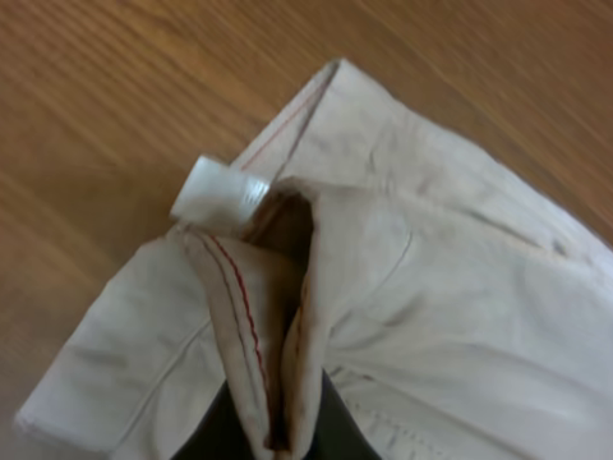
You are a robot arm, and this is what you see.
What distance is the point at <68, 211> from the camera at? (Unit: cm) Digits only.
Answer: 21.1
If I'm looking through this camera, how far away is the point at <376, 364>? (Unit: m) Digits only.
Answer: 0.233
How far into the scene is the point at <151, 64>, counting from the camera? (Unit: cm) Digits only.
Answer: 22.8
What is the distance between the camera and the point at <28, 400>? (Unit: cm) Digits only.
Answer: 19.7
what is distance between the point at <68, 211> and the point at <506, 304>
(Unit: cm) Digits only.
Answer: 25.5
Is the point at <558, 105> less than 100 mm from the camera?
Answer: no
